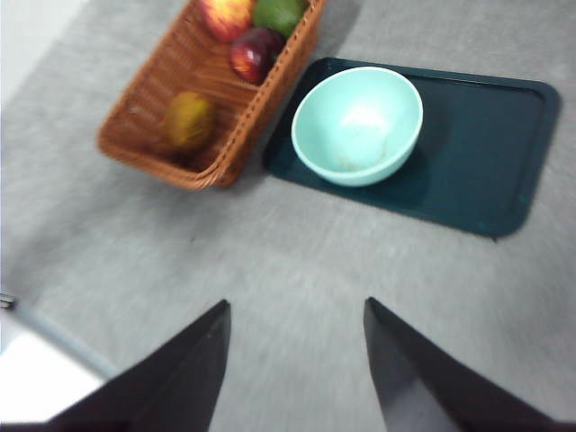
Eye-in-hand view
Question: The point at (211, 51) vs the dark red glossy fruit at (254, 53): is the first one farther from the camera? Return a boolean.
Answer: true

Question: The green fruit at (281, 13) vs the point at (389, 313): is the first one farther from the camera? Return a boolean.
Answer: true

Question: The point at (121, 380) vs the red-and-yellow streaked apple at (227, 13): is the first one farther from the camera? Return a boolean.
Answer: false

